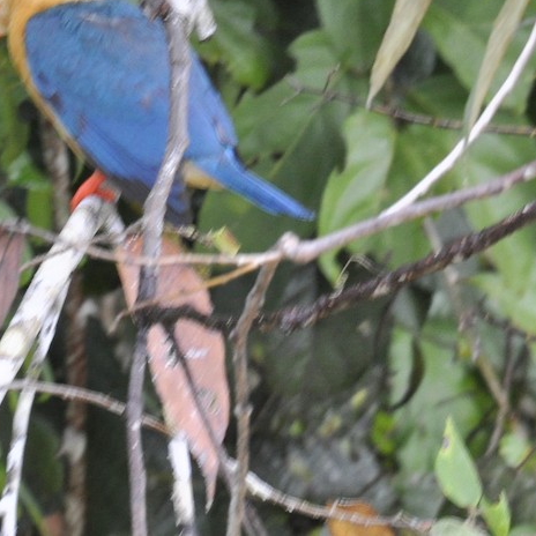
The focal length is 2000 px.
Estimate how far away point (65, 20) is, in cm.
143.0
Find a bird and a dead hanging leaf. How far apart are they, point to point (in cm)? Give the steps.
Bird: pixel (102, 73), depth ≈ 139.6 cm
Dead hanging leaf: pixel (185, 357), depth ≈ 108.8 cm
Difference across the image ≈ 16.1 cm
Depth difference = 139.6 − 108.8 = 30.8 cm
Distance = √(difference across the image² + depth difference²) = √(16.1² + 30.8²) = 34.8 cm
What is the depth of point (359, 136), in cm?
133.2
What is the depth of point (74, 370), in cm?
145.2
